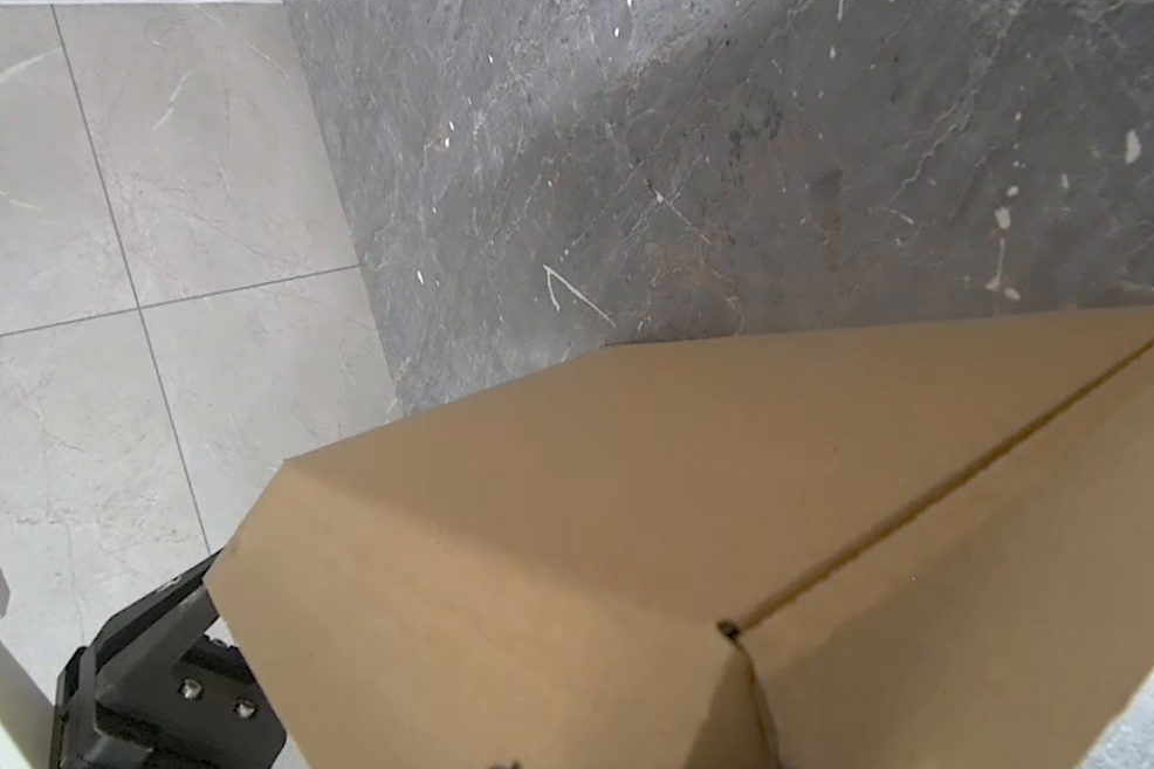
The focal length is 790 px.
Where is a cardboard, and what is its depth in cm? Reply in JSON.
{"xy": [954, 515], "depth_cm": 10.9}
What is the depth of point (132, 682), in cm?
28.0
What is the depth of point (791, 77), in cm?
27.0
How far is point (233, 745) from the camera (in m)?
0.295
